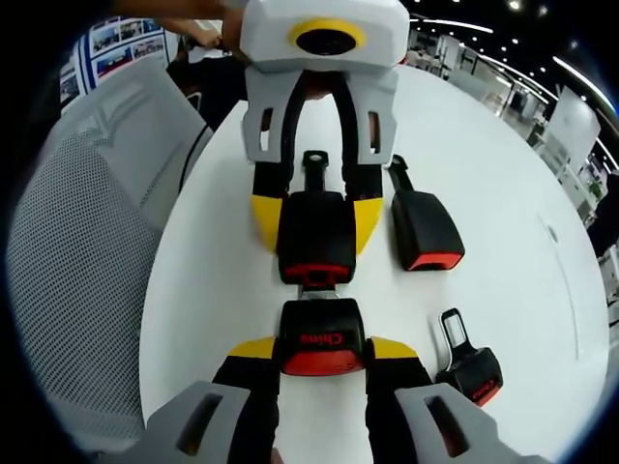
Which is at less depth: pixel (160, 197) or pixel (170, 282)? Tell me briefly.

Depth-wise, of pixel (160, 197) and pixel (170, 282), the nearer is pixel (170, 282).

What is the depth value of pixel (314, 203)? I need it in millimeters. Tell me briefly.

The camera sees pixel (314, 203) at a depth of 156mm.

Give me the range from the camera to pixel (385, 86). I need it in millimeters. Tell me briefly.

Pixel (385, 86) is at a depth of 96mm.

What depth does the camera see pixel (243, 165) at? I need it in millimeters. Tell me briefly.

Looking through the camera, pixel (243, 165) is about 226mm away.

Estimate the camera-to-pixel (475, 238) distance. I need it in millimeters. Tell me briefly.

Looking through the camera, pixel (475, 238) is about 178mm away.

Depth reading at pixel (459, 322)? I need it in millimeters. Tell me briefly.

The estimated depth of pixel (459, 322) from the camera is 125mm.

